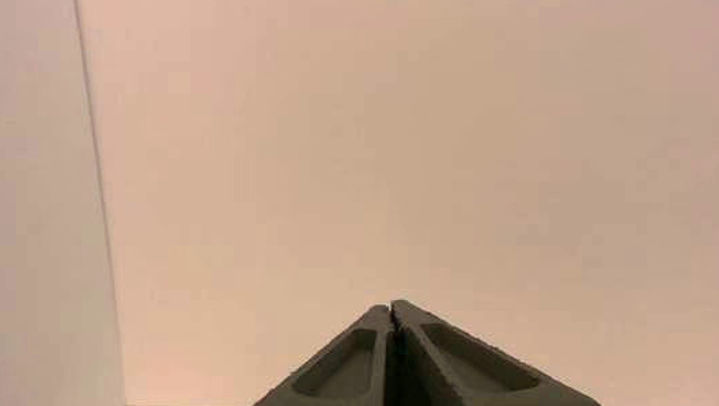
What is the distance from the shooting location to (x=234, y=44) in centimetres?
54.1

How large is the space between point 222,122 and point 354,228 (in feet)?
0.55

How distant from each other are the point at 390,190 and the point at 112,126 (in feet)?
0.91

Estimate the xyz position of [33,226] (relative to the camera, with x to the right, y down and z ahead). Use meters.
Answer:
(-0.266, 0.019, 0.474)

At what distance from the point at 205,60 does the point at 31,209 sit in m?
0.20

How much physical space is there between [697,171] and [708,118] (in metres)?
0.05

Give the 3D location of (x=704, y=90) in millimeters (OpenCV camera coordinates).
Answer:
(329, -108, 566)

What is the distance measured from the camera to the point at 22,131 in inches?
17.92

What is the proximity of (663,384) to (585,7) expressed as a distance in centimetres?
43.8

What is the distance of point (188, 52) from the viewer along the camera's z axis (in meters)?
0.54

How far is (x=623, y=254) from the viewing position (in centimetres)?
62.0

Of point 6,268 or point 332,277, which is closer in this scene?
point 6,268

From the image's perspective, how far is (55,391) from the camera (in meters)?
0.51

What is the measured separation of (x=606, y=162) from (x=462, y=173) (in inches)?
5.64

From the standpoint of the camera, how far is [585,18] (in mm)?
541

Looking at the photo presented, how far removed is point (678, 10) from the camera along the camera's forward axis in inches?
21.34

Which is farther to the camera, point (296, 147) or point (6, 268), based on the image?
point (296, 147)

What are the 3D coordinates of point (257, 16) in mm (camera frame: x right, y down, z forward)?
(-92, -168, 534)

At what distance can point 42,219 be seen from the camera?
48.8 centimetres

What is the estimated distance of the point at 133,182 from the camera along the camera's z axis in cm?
57.9
